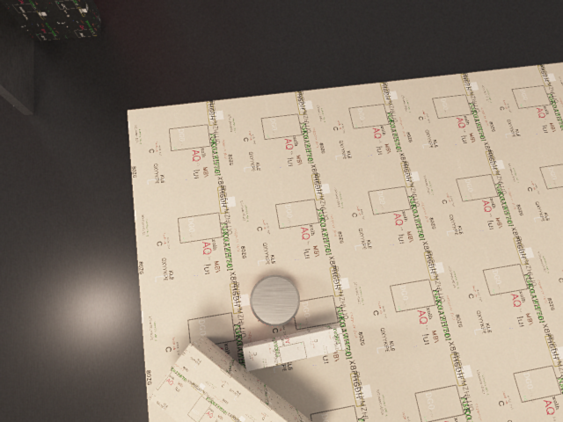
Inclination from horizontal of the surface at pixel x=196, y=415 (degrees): 0 deg
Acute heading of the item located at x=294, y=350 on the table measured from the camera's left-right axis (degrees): 11 deg
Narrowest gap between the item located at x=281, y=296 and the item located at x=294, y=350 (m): 0.018 m
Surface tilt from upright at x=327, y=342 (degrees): 90 deg
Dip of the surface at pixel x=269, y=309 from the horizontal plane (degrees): 0 deg
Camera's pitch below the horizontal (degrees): 75 deg
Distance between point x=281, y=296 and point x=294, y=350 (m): 0.091 m
